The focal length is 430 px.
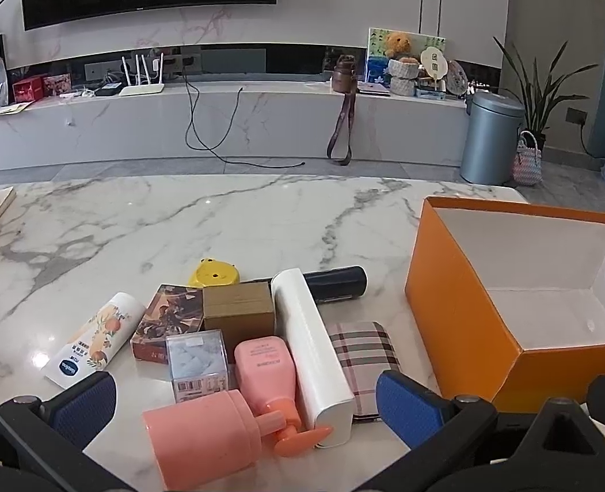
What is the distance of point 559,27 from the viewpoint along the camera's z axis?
1795 mm

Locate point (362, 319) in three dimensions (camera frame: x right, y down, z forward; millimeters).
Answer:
(60, 72, 422)

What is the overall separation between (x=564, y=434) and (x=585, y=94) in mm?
2677

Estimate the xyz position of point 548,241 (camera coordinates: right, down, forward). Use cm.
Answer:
(28.7, -0.9, 44.0)

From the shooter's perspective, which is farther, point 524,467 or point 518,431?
point 518,431

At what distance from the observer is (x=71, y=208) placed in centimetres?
58.8

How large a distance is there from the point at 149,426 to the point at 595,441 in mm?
243

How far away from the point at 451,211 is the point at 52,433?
401 mm

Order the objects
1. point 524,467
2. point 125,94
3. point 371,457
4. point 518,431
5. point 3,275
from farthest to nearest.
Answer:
point 125,94
point 3,275
point 371,457
point 518,431
point 524,467

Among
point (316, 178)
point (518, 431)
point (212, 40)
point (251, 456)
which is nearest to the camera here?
point (518, 431)

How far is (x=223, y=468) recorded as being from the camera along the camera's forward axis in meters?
0.25

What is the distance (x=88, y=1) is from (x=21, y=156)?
80.7 cm

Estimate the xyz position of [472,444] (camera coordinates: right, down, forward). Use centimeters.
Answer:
(3.6, 3.9, 7.6)

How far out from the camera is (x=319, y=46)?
186.3 cm

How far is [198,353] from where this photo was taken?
310mm

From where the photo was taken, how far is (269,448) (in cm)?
29.3

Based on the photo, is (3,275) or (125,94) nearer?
(3,275)

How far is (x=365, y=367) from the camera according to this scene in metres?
0.34

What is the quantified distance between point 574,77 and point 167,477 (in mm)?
2631

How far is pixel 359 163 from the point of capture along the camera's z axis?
6.121ft

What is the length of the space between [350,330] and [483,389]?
137mm

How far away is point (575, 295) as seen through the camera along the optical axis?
1.544 feet

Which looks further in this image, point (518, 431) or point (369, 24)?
point (369, 24)
